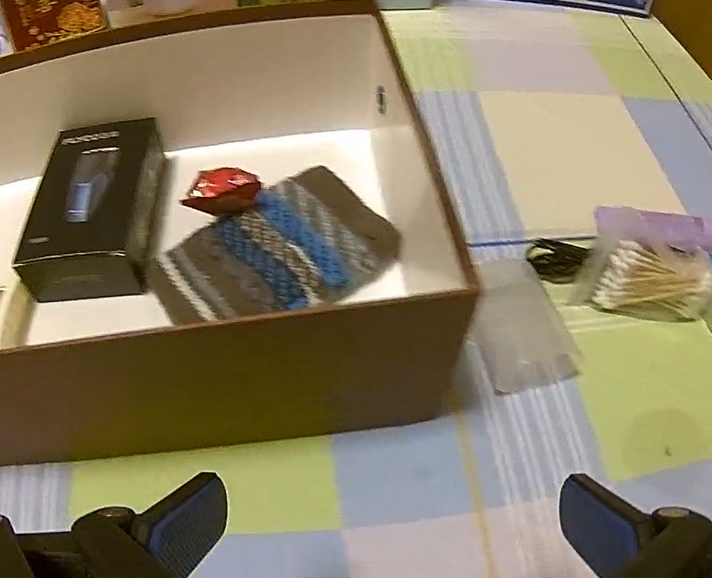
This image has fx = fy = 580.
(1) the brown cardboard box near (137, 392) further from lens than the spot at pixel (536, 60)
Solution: No
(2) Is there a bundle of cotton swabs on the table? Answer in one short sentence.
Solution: Yes, there is a bundle of cotton swabs in a clear bag on the right.
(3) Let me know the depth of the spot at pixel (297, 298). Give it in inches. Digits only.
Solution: 12.8
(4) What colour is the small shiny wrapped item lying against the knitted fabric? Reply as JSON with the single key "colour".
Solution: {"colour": "red"}
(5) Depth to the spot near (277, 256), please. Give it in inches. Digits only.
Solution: 13.2
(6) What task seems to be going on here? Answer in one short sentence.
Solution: The gripper seems to be moving small items into or out of an open box on a table.
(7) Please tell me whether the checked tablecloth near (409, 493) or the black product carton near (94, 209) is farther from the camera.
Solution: black product carton
